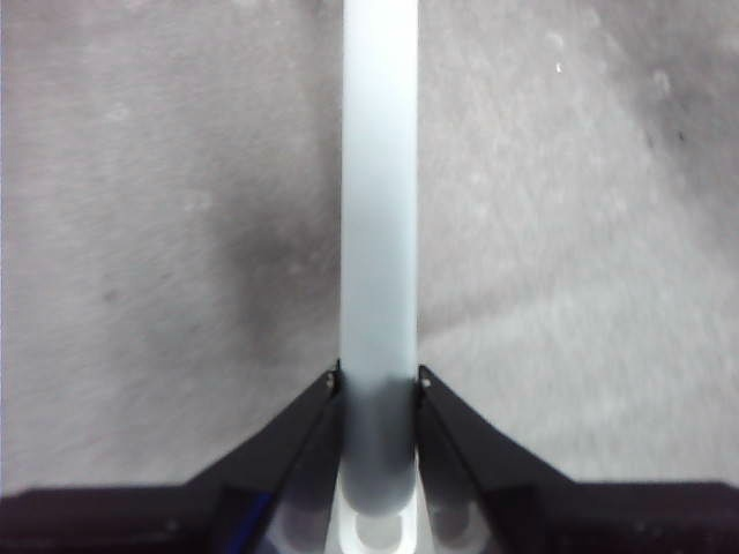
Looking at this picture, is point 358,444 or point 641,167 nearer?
point 358,444

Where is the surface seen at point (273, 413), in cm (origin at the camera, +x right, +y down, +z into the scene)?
(-5.2, 6.8, 26.1)

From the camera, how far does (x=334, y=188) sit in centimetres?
30.8

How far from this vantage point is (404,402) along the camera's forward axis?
117 millimetres

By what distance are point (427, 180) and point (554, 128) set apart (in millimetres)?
95

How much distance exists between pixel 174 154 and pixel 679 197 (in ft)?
1.015

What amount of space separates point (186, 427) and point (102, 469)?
4.0 cm

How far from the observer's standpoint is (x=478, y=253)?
0.304 m

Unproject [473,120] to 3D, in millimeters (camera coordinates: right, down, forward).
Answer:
(61, -101, 335)

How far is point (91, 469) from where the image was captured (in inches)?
9.61

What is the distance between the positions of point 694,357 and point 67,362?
0.334 metres

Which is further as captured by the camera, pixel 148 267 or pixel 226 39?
pixel 226 39

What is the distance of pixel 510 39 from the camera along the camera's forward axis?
36.1 cm

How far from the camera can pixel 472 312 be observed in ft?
0.958

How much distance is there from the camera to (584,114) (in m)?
0.346

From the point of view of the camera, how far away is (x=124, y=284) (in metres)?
0.275

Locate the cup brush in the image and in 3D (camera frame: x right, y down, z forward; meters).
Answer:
(378, 230), at (0.000, -0.010, 0.113)

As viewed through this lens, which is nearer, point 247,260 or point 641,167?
point 247,260
